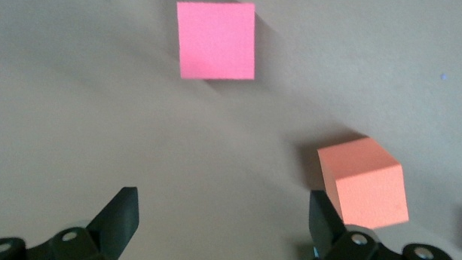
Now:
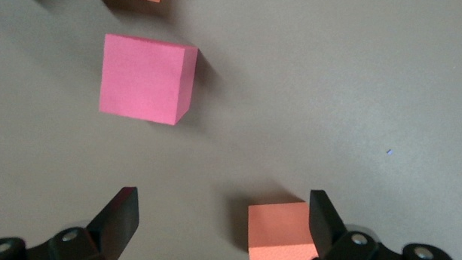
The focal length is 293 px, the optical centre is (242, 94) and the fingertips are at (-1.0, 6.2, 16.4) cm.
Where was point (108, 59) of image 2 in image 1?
[183, 26]
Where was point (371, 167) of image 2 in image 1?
[427, 94]
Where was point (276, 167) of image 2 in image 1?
[339, 109]
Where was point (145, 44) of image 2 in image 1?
[215, 6]
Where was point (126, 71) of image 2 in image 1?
[202, 34]
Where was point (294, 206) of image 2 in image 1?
[363, 142]
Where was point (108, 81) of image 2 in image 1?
[186, 46]
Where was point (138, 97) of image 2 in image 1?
[216, 57]
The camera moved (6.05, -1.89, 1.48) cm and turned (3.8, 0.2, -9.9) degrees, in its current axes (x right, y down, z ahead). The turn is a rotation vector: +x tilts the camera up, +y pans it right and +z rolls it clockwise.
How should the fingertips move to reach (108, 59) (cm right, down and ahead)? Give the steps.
In image 1: (183, 26)
Lens distortion: small
Without the rotation = (183, 26) rotated by (-3.8, -0.2, 9.9) degrees = (194, 37)
Parallax in x = 194 - 108 = 86 px
Pixels from centre = 194 - 242 = -48 px
Depth = (focal length * move right - pixels from centre * move ahead) / parallax = (293 * 6.05 - (-48) * 1.48) / 86 = (1772.65 - (-71.04)) / 86 = 1843.69 / 86 = 21.4 cm
Right of the camera = (x - centre x) * depth / focal length = (108 - 242) * 21.4 / 293 = -9.8 cm
Down from the camera = (y - centre y) * depth / focal length = (59 - 94) * 21.4 / 293 = -2.6 cm
From the fingertips = (right, down, depth) - fingertips = (-9.8, -2.6, 21.4) - (-1.0, 6.2, 16.4) = (-8.8, -8.8, 5.0) cm
Would closing now pinch that exact spot? no
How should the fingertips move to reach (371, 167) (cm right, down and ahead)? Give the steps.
In image 1: (427, 94)
Lens distortion: small
Without the rotation = (427, 94) rotated by (-3.8, -0.2, 9.9) degrees = (422, 145)
Parallax in x = 422 - 371 = 51 px
Pixels from centre = 422 - 242 = 180 px
Depth = (focal length * move right - pixels from centre * move ahead) / parallax = (293 * 6.05 - 180 * 1.48) / 51 = (1772.65 - 266.4) / 51 = 1506.25 / 51 = 29.5 cm
Right of the camera ~ 13.1 cm
Down from the camera ~ 7.4 cm
From the fingertips = (right, down, depth) - fingertips = (13.1, 7.4, 29.5) - (-1.0, 6.2, 16.4) = (14.1, 1.2, 13.1) cm
Would closing now pinch that exact spot? no
